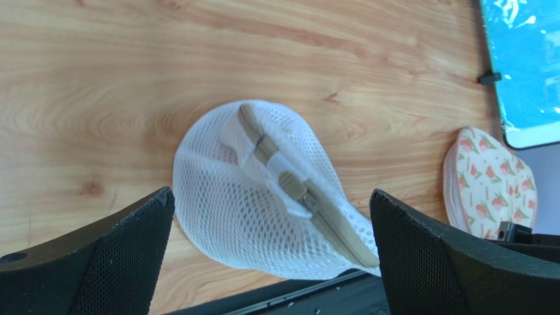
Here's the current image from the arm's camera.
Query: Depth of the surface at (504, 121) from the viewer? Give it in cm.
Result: Around 59.5 cm
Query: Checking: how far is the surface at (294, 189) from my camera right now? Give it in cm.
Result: Around 17.7 cm
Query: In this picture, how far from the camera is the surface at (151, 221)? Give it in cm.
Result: Around 12.0 cm
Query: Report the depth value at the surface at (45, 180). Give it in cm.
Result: Around 23.9 cm
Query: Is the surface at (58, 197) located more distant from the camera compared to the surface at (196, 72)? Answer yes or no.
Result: No
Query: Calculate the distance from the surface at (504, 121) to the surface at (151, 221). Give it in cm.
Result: Around 65.4 cm
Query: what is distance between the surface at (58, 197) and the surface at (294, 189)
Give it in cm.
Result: Around 18.4 cm
